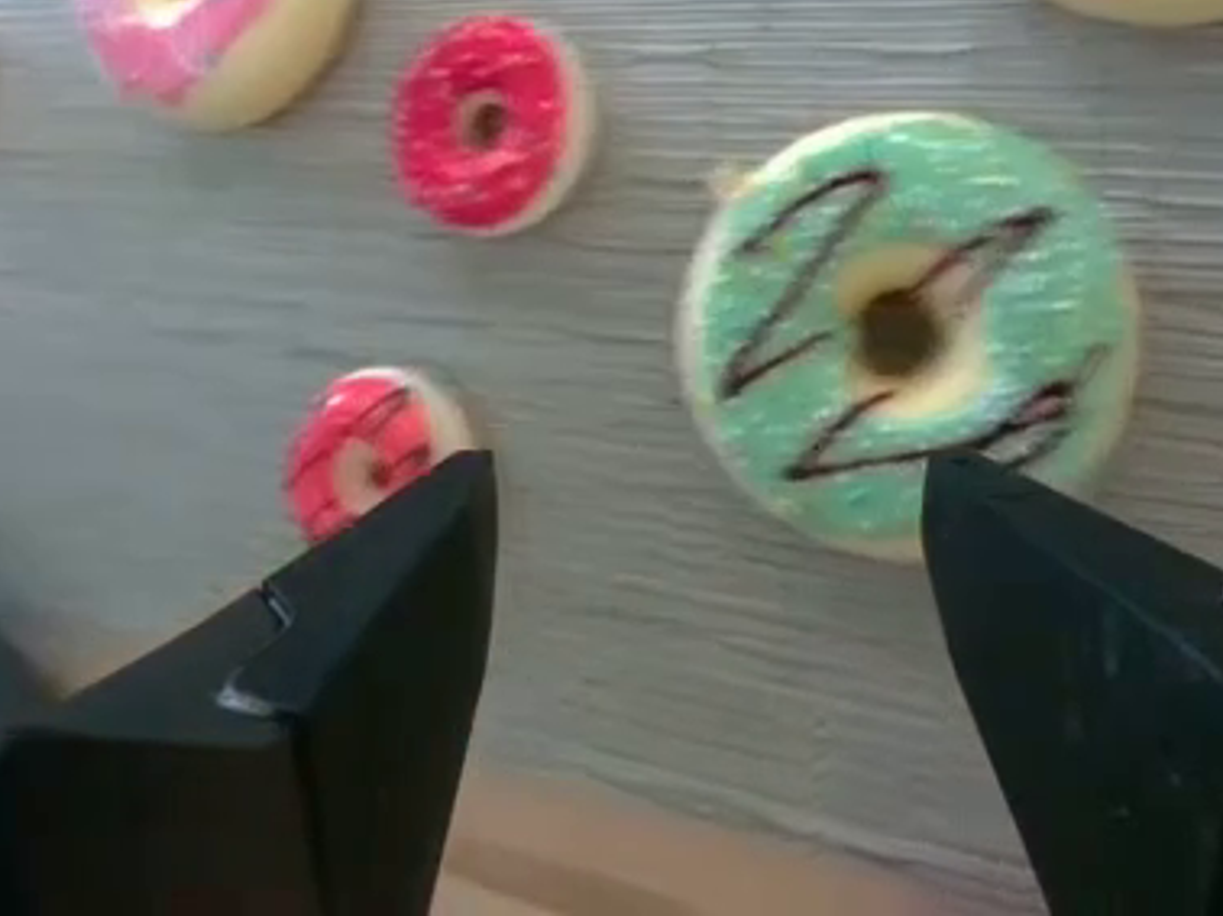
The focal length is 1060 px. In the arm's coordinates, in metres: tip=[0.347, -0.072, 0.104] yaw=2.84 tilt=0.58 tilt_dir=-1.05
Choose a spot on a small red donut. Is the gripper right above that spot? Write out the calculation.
Small red donut: pixel (490, 101)
Spot straight below the gripper: (942, 440)
Offset right in the picture ≈ -0.099 m
Offset up in the picture ≈ 0.075 m
Picture right, in the arm's axes = (cos(yaw), sin(yaw)) = (cos(2.84), sin(2.84)) = (-0.955, 0.297)
Picture up, in the arm's axes = (-sin(yaw), cos(yaw)) = (-0.297, -0.955)
Move = offset right · picture right + offset up · picture up = -0.099 · (-0.955, 0.297) + 0.075 · (-0.297, -0.955) = (0.072, -0.101) m
New position = tip + move = (0.347, -0.072) + (0.072, -0.101) = (0.419, -0.173) m
Distance to move = √(0.072² + (-0.101)²) = 0.124 m
Lined up (within 0.02 m)? 0.124 ≥ 0.02, so no
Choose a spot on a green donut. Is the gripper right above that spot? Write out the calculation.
Green donut: pixel (907, 299)
Spot straight below the gripper: (942, 440)
Offset right in the picture ≈ -0.004 m
Offset up in the picture ≈ 0.028 m
Picture right, in the arm's axes = (cos(yaw), sin(yaw)) = (cos(2.84), sin(2.84)) = (-0.955, 0.297)
Picture up, in the arm's axes = (-sin(yaw), cos(yaw)) = (-0.297, -0.955)
Move = offset right · picture right + offset up · picture up = -0.004 · (-0.955, 0.297) + 0.028 · (-0.297, -0.955) = (-0.004, -0.028) m
New position = tip + move = (0.347, -0.072) + (-0.004, -0.028) = (0.343, -0.100) m
Distance to move = √((-0.004)² + (-0.028)²) = 0.028 m
Lined up (within 0.02 m)? 0.028 ≥ 0.02, so no
